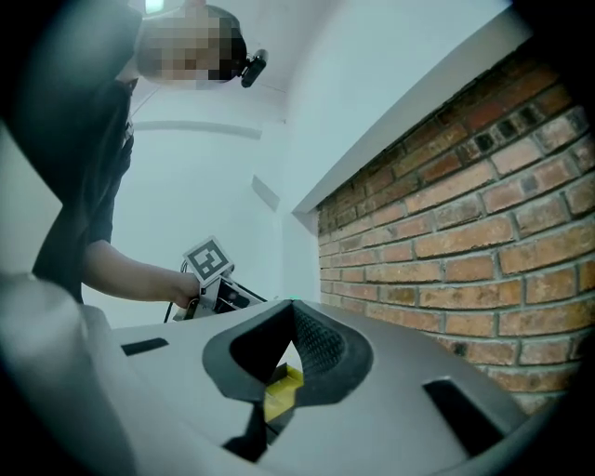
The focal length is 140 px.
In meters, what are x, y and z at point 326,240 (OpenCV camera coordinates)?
(0.161, 0.034, 0.690)

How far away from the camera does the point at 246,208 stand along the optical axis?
85.6 centimetres

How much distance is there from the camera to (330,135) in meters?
0.429

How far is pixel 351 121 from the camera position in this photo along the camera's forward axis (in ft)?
1.066

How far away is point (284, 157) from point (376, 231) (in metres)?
0.758

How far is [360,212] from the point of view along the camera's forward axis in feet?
1.611

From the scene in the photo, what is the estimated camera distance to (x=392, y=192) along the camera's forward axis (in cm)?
36.3

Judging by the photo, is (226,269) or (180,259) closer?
(226,269)

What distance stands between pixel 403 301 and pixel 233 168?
113.5 cm

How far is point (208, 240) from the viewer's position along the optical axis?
222mm

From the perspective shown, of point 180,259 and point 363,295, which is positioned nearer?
point 363,295

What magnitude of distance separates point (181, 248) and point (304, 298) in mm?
720

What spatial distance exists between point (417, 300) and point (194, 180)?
1198 millimetres

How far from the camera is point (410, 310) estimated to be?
0.896 feet

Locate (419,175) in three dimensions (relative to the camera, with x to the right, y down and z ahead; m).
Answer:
(0.332, -0.155, 0.280)

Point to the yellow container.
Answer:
[282, 393]

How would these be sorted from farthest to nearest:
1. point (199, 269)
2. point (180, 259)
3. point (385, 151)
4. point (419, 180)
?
point (180, 259)
point (385, 151)
point (419, 180)
point (199, 269)

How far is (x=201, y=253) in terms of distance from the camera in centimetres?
21.0
